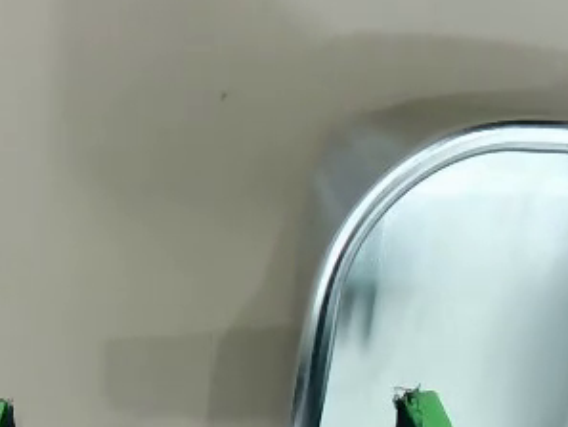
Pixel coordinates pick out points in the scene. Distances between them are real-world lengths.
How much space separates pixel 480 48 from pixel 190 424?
11.6 centimetres

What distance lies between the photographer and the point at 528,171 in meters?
0.16

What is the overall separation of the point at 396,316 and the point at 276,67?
0.223 feet

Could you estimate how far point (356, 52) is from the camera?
145mm

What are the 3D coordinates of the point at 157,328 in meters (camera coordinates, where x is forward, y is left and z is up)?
(0.162, 0.030, -0.027)

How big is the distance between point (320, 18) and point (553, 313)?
9.9 cm

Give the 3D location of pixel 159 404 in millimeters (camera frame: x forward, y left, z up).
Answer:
(170, 31, -49)

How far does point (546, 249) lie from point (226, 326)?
0.08 metres

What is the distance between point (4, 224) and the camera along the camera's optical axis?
5.78 inches

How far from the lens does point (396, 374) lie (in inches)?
6.92

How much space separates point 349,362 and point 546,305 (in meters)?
0.06

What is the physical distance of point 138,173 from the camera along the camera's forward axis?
147mm

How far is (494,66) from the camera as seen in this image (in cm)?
15.0

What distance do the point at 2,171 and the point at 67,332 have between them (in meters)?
0.04

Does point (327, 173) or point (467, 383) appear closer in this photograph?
point (327, 173)

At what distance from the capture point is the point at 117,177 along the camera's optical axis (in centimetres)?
14.7

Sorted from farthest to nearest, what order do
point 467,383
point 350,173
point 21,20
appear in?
point 467,383
point 350,173
point 21,20

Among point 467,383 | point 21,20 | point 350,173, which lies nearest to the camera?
point 21,20

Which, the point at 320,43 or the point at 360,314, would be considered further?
the point at 360,314

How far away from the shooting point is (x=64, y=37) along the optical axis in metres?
0.14

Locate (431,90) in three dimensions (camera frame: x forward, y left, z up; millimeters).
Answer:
(150, -33, 27)

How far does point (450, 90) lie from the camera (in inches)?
5.92

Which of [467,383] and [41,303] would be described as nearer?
[41,303]
